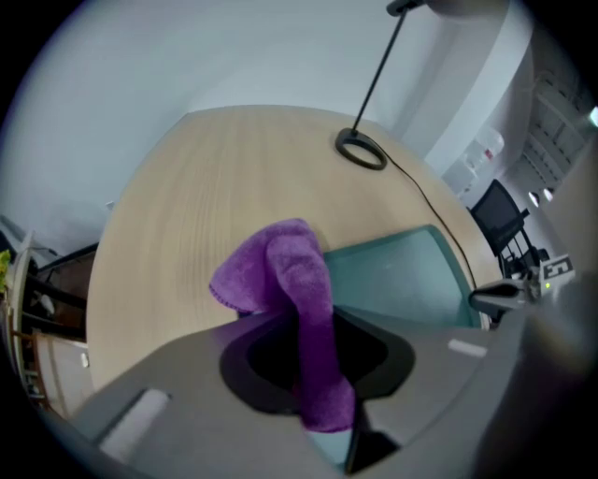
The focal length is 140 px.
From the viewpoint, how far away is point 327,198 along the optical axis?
0.679ft

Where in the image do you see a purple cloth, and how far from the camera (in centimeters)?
[280,270], 10.2 centimeters

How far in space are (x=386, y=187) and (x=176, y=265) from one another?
1.210 feet

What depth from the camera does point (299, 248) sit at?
106 millimetres

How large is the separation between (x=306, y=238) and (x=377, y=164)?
0.996ft

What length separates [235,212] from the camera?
165 millimetres

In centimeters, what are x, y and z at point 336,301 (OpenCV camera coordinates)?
(3.4, 6.5, 13.3)

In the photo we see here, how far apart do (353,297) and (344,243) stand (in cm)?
6.6

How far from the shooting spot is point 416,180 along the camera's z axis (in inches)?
12.88

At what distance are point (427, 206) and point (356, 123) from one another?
304 millimetres

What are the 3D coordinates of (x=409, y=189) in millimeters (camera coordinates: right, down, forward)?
(263, -119, 288)

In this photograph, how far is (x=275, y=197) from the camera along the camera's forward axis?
18.9cm

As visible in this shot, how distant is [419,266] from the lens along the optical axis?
17.6cm

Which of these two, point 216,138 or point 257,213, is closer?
point 257,213

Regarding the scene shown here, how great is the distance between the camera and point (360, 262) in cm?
16.0

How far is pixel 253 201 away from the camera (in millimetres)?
179

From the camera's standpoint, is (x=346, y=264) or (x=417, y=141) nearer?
(x=346, y=264)
